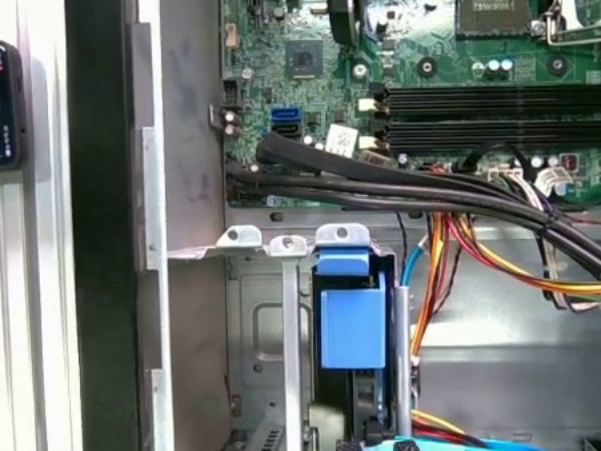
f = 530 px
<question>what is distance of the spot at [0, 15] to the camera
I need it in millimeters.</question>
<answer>356</answer>
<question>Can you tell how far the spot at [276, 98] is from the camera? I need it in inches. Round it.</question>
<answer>13</answer>
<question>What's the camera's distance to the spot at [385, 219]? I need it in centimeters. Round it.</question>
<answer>32</answer>
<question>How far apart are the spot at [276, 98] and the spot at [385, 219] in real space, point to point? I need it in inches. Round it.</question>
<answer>4</answer>
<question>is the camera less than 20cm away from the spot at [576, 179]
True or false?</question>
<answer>False</answer>
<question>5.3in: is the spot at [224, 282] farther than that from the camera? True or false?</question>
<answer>True</answer>
